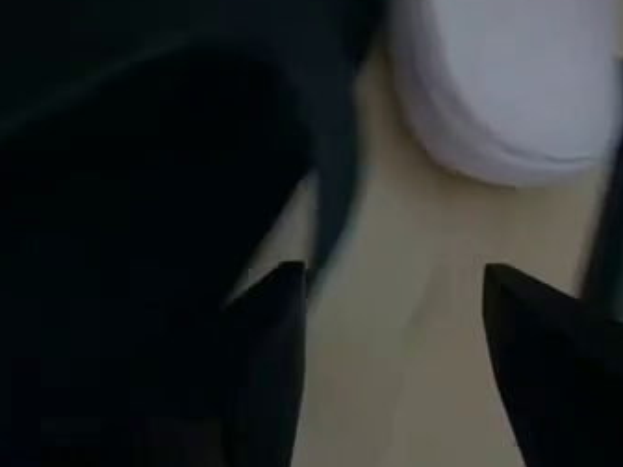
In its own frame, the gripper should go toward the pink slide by 4.4 centimeters right and 4.1 centimeters up.
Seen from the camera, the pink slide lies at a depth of 19.6 centimeters.
